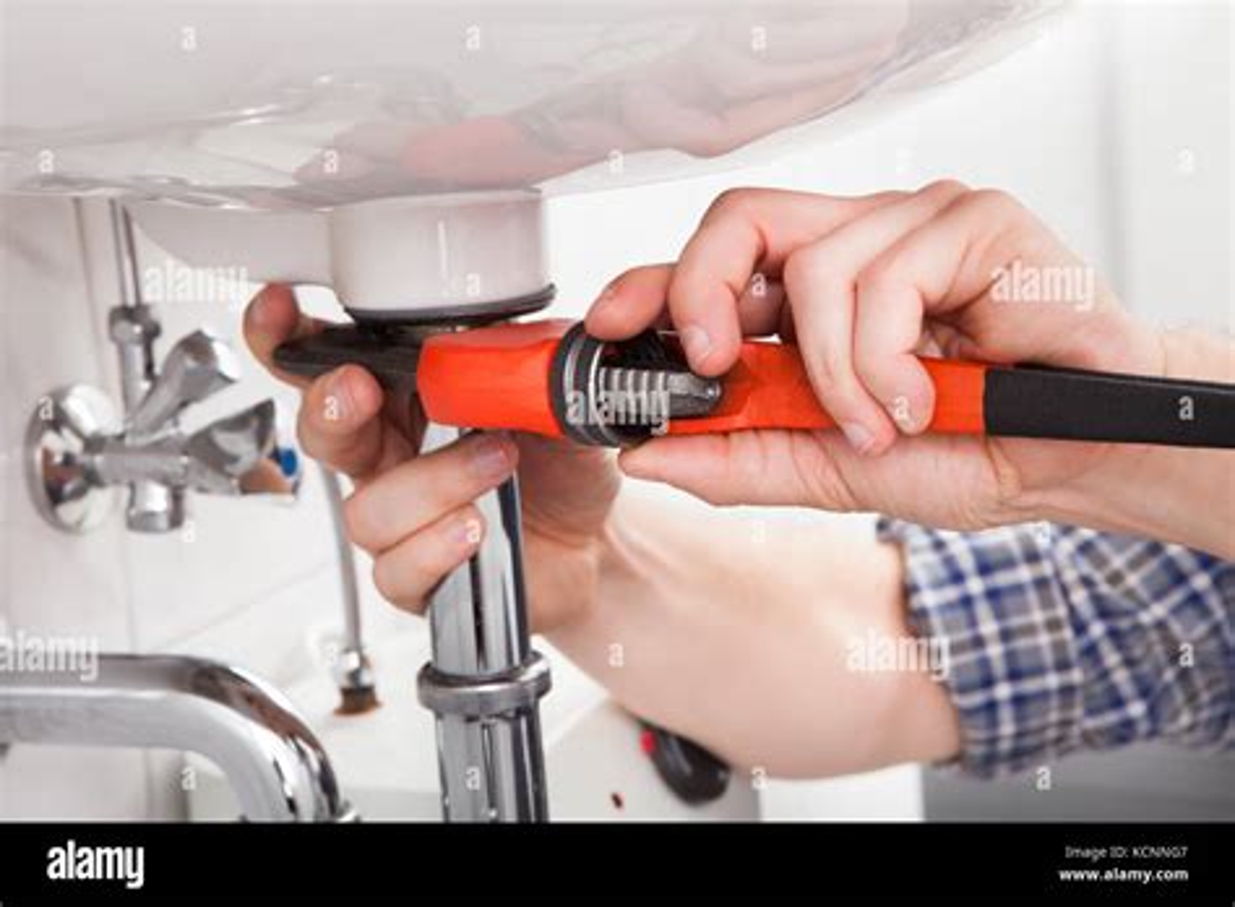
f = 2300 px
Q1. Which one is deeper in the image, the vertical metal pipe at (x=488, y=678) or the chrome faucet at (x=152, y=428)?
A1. The chrome faucet

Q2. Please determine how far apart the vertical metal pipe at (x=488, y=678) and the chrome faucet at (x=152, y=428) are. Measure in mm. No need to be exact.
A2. 201 mm

